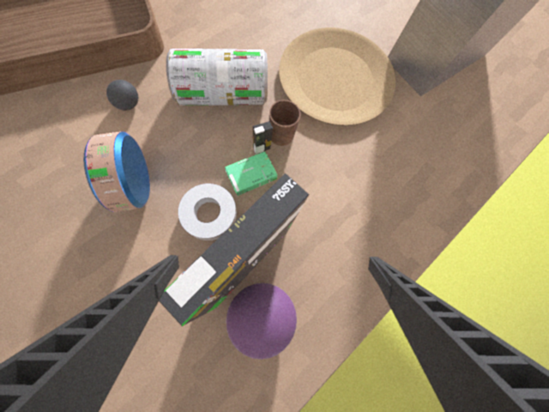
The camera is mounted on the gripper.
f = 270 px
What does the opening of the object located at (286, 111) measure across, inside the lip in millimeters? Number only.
36
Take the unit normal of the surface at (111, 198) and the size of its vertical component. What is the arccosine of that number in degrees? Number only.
63
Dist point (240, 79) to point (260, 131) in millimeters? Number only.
73
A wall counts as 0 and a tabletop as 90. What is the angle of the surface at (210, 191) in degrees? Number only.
90
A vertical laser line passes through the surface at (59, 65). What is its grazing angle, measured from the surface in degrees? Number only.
0
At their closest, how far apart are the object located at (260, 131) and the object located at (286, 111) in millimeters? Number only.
5
